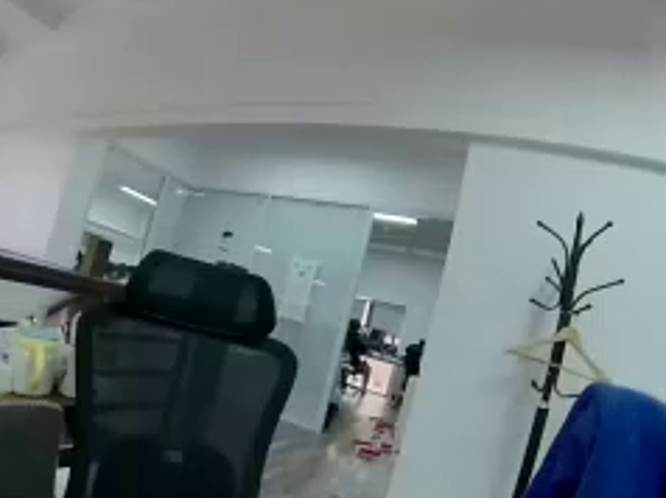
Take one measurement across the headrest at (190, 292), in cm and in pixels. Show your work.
Actual size ≈ 33.7 cm
Edges: (131, 280), (273, 310)
Size in the image = √((273 − 131)² + (310 − 280)²) = 145 px
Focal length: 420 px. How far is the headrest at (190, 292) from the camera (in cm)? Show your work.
Distance = focal length × actual size / size in the image = 420 × 33.7 / 145 = 97.6 cm
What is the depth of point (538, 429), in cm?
149.3
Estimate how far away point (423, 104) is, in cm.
202.5
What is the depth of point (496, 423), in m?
1.750
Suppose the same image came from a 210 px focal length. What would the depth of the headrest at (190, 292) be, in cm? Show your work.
Distance = focal length × actual size / size in the image = 210 × 33.7 / 145 = 48.8 cm
